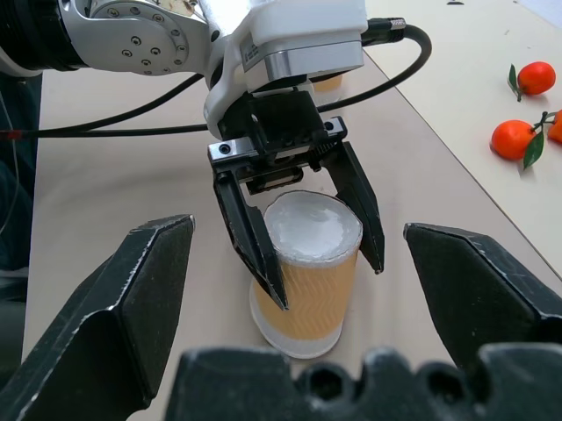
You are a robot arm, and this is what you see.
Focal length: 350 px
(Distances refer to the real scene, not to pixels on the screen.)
Now find how far point column 266, row 68 is from point column 174, row 30. Reply in plain English.
A string stretched from point column 174, row 30 to point column 266, row 68 would measure 12.7 cm.
Find any cup. Give the pixel, then the depth in cm. Not visible? Then just say absent.
column 307, row 281, 17.3 cm
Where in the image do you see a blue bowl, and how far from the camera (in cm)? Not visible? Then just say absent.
absent
